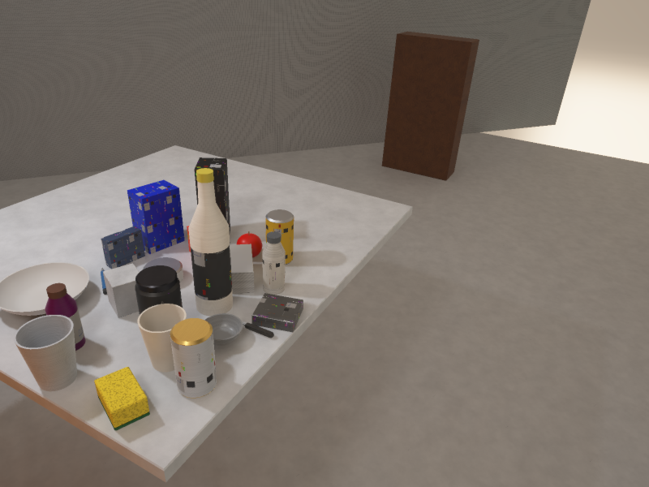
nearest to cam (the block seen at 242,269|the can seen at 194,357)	the can
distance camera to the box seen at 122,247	44.7 inches
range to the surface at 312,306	41.5 inches
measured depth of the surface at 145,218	45.5 inches
